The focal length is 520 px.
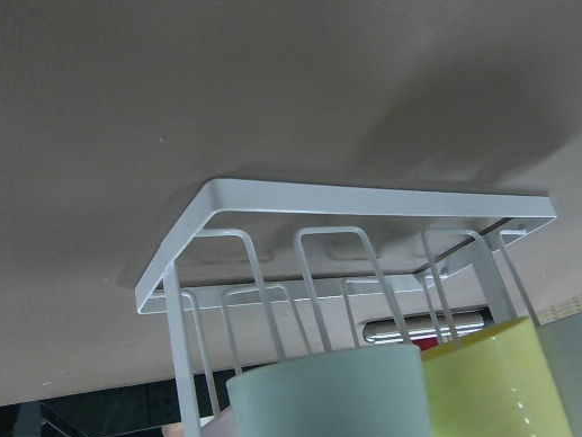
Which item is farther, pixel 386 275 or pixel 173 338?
pixel 386 275

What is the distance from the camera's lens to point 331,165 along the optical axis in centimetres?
21.8

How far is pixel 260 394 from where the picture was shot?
174 mm

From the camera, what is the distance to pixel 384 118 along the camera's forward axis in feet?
0.64

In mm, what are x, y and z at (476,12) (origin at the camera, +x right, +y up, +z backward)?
(55, 61, -151)

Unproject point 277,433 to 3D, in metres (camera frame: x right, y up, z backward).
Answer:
(-0.004, -0.069, -0.170)

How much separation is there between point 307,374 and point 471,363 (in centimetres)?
7.8

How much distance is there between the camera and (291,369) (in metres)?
0.17

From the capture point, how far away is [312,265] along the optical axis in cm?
33.8

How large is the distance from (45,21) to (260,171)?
10.1 cm

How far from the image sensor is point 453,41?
0.16m

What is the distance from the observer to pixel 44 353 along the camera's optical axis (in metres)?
0.39

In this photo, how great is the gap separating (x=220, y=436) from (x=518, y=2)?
0.701 feet

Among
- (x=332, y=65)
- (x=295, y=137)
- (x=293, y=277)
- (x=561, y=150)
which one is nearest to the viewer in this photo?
(x=332, y=65)

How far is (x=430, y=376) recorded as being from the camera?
0.694ft

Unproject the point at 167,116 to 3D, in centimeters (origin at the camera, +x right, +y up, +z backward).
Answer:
(-3.9, 3.2, -16.6)

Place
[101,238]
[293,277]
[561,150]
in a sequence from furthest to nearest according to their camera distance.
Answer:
[293,277] > [561,150] > [101,238]

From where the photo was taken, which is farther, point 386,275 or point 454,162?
point 386,275

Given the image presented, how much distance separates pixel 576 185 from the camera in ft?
1.02

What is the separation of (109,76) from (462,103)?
125 mm

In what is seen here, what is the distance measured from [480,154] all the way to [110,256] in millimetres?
182

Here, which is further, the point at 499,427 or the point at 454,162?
the point at 454,162

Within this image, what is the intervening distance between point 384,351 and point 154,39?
118 millimetres
